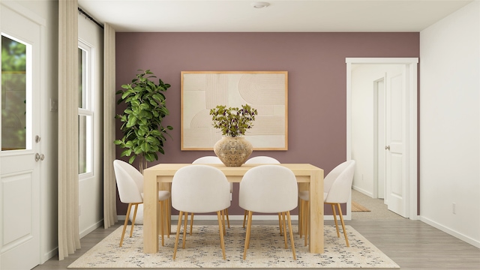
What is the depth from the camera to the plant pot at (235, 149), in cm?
389.3
